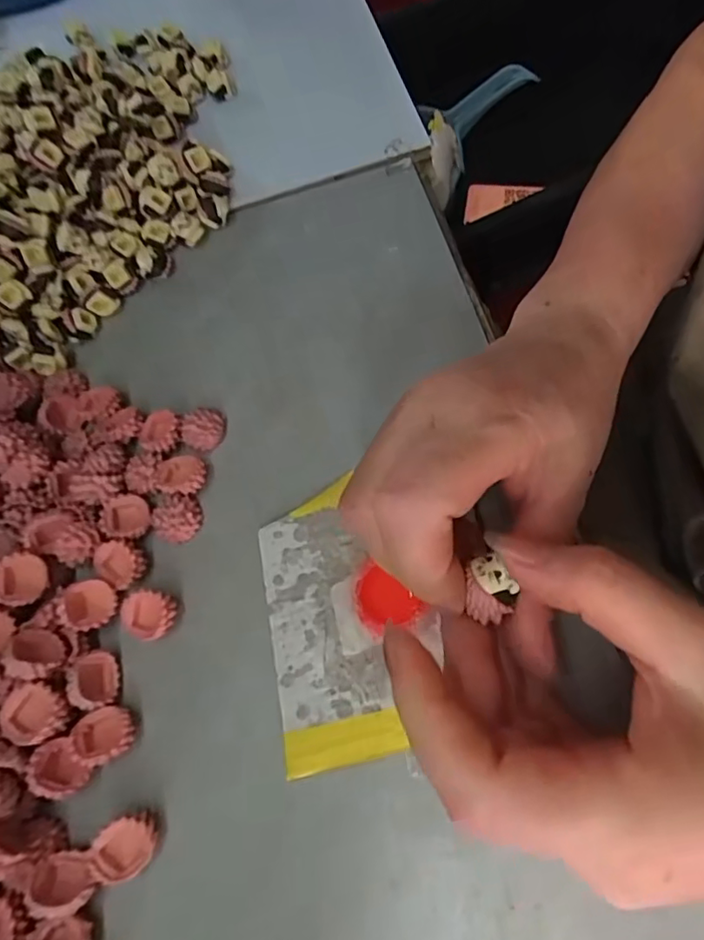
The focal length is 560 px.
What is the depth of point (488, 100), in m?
0.668
